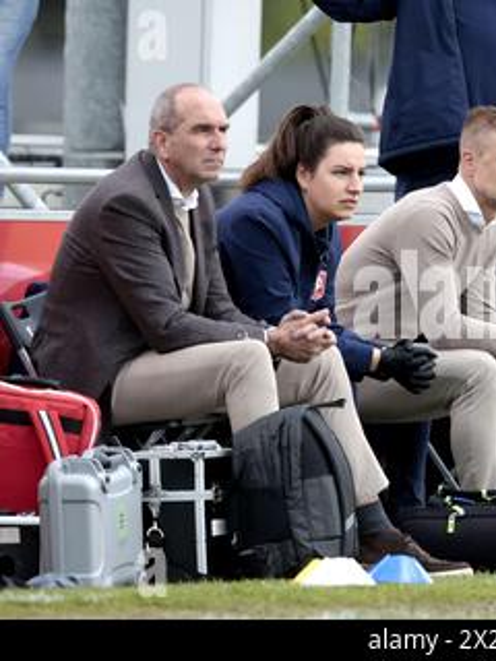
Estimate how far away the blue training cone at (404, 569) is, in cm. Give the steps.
Endpoints: (368, 573), (429, 574)
Physical size ≈ 17.5 cm
Size in the image = sqrt((429 - 368)^2 + (574 - 573)^2) = 61 px
Focal length ≈ 5950 px
Distance from the camera = focal length * physical size / size in the image = 5950 * 17.5 / 61 = 1707.0 cm
